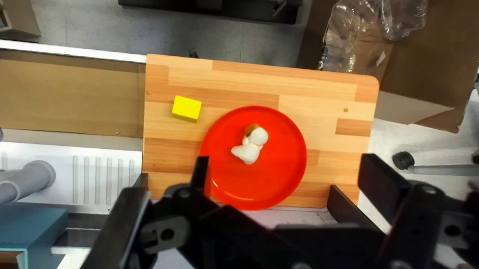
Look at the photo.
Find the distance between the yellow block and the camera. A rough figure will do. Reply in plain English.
Looks like 17 inches.
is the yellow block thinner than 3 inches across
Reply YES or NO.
YES
